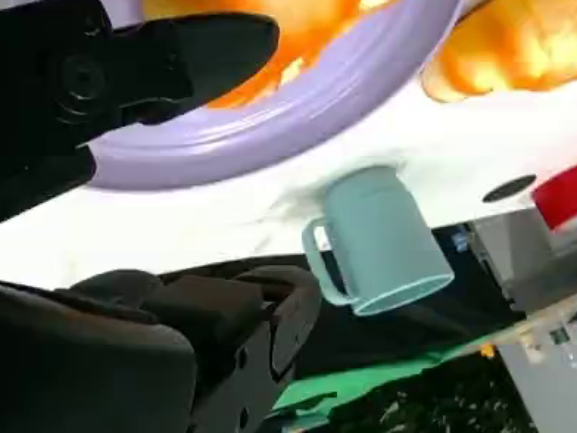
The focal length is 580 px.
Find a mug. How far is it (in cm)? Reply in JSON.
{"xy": [389, 255], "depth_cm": 41.5}
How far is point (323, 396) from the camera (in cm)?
108.7
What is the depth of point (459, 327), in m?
0.988
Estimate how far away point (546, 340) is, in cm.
209.4
